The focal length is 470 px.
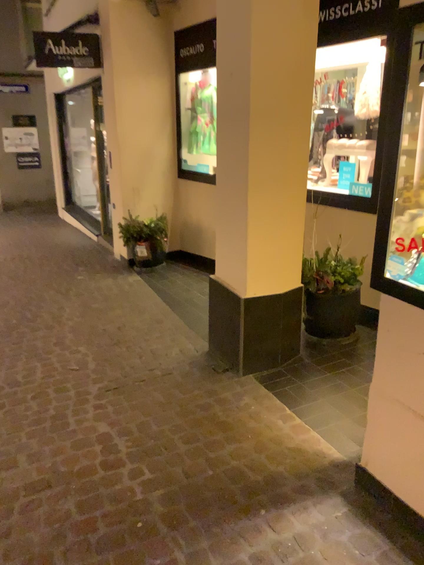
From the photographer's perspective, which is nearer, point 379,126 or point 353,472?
point 379,126

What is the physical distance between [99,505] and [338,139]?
2.93 metres

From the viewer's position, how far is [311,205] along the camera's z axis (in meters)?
2.92

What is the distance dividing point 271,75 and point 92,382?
1998 mm

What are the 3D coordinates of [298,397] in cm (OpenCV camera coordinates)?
(47, 65, 253)

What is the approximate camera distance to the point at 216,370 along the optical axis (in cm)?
290

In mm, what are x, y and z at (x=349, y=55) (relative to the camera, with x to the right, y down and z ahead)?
(1123, -1803, 3826)

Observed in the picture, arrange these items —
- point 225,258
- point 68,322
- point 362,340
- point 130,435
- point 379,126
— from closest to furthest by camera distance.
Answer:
1. point 379,126
2. point 130,435
3. point 225,258
4. point 362,340
5. point 68,322

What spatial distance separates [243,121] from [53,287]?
3.10 m

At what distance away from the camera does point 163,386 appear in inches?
108

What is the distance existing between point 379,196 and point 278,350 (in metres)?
1.45

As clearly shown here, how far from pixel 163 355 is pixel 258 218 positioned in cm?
121

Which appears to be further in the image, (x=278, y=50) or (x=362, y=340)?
(x=362, y=340)

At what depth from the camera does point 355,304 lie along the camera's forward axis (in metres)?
3.10

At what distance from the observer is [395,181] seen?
5.02 ft

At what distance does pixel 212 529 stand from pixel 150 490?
1.10ft

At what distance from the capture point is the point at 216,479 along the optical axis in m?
1.95

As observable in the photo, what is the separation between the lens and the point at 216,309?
3.00m

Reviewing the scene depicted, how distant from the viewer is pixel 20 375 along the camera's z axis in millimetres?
2986

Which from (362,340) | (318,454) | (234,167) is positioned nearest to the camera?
(318,454)

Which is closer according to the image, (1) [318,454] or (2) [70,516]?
(2) [70,516]

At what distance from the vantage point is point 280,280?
2.72 m

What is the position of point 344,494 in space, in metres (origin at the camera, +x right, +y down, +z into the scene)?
(0.52, 0.85, 1.83)
